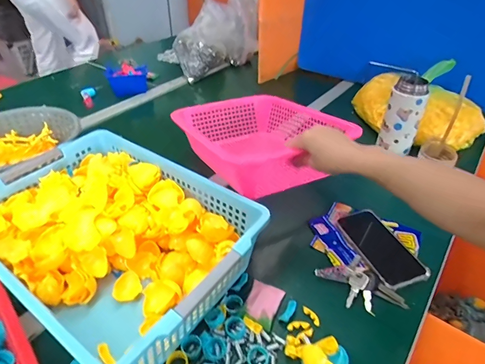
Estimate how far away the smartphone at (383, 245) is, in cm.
55.4
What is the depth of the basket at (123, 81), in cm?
106.6
